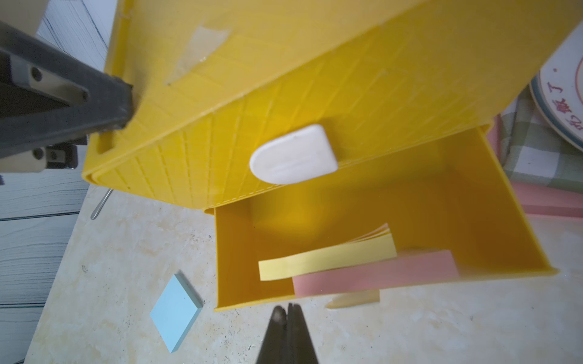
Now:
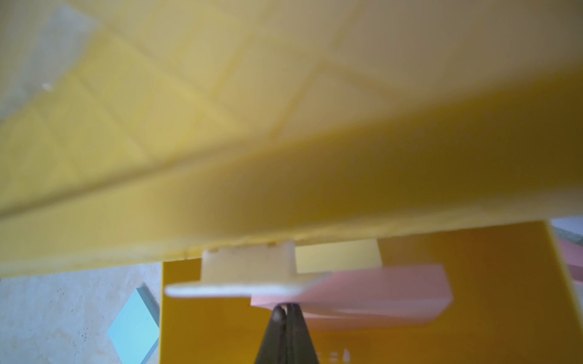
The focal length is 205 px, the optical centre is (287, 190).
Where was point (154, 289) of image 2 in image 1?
[189, 274]
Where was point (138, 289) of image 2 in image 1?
[176, 275]
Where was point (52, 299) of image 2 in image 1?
[98, 294]
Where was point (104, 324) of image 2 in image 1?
[146, 310]
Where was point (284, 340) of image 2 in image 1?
on the gripper
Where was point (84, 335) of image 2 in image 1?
[127, 322]
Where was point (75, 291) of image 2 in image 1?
[119, 285]
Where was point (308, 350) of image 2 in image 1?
on the gripper
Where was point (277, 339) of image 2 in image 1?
on the gripper
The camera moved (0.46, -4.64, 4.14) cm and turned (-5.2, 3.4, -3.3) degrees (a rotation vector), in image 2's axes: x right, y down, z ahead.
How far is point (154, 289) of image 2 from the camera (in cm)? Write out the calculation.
Same point in image 1: (189, 274)
Lens distortion: small, but non-square pixels can throw off triangulation
Estimated depth ≈ 29.6 cm
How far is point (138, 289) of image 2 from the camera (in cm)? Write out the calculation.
Same point in image 1: (176, 275)
Lens distortion: small, but non-square pixels can throw off triangulation
Estimated depth ≈ 30.1 cm
